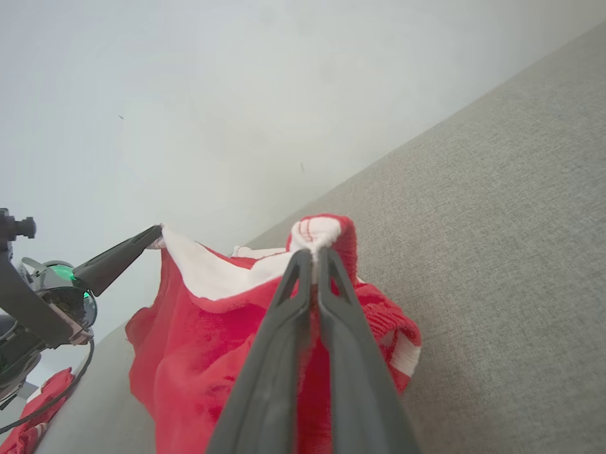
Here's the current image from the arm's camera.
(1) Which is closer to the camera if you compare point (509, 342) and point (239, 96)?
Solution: Point (509, 342) is nearer the lens.
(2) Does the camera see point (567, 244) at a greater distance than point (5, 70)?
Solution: no
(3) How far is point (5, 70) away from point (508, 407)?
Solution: I'd say 78.2 centimeters.
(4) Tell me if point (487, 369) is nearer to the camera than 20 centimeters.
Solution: yes
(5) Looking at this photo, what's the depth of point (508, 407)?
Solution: About 11.0 centimeters from the camera.
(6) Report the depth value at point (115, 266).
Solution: I'd say 30.2 centimeters.
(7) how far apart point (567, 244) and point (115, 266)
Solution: They're about 35.0 centimeters apart.
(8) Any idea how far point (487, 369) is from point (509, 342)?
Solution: ~1.6 centimeters
